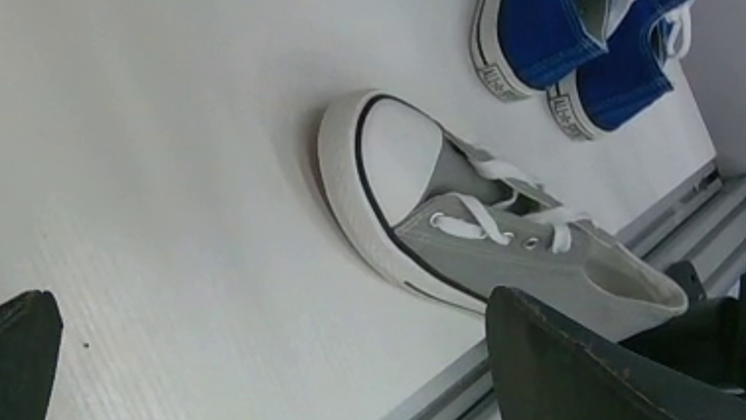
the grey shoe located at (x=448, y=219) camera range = 406 mm
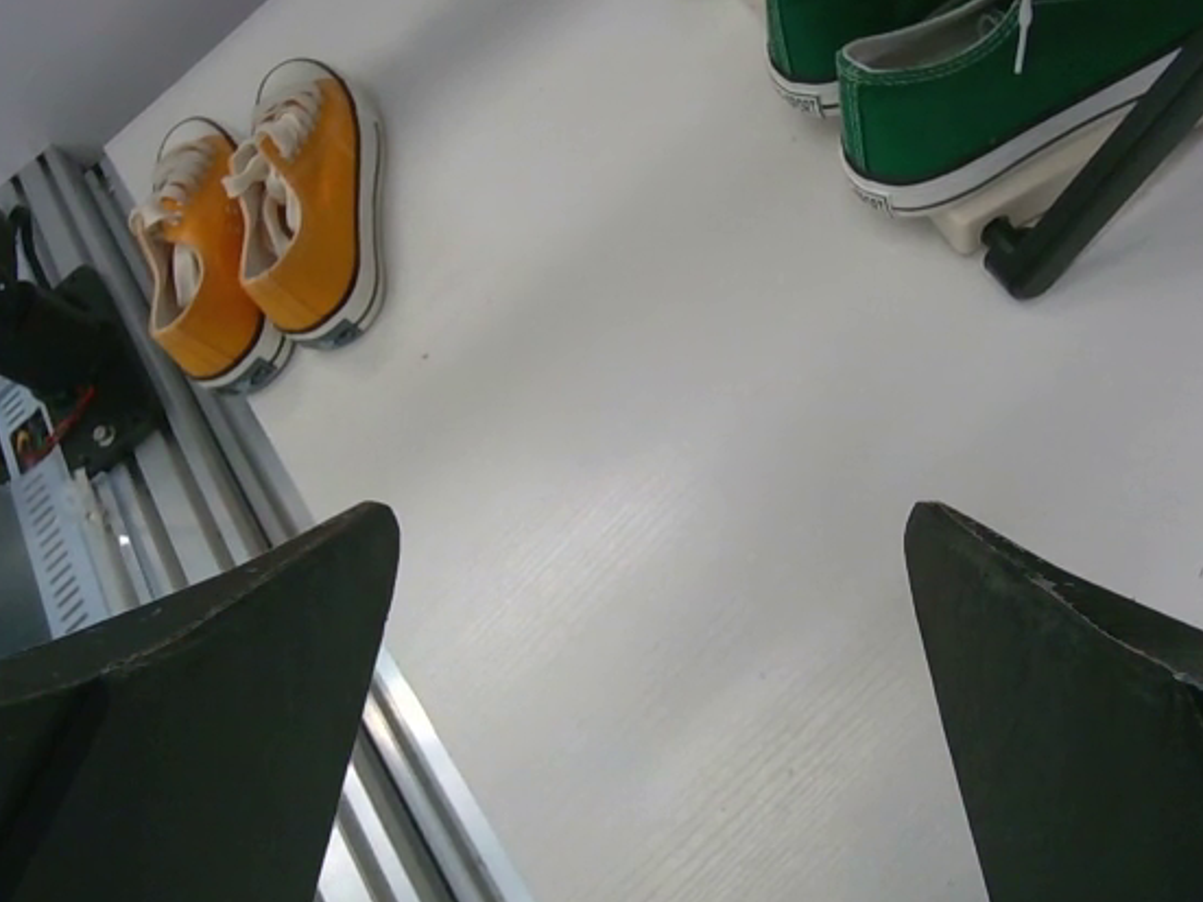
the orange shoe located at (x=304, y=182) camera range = 515 mm
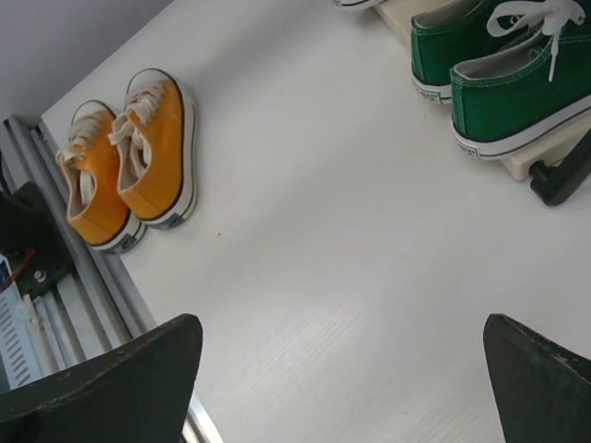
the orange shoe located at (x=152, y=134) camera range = 519 mm
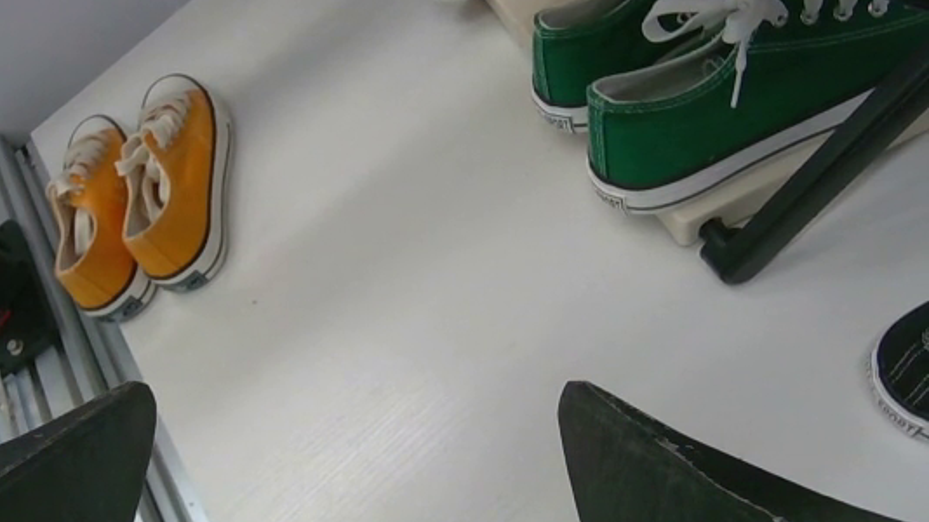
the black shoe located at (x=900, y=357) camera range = 299 mm
